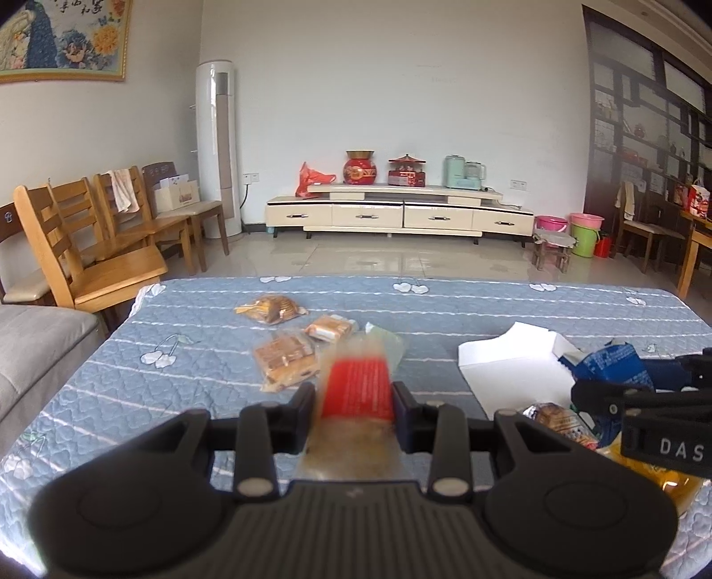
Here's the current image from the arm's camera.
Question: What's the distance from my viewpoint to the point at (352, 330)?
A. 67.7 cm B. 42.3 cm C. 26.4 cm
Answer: B.

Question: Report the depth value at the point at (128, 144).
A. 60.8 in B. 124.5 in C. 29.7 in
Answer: A.

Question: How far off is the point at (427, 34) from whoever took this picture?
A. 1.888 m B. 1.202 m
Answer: A.

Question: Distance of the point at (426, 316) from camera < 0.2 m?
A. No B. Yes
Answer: A.

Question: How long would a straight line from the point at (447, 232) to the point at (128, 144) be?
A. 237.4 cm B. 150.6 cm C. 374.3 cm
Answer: A.

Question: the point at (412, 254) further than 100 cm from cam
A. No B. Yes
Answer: B.

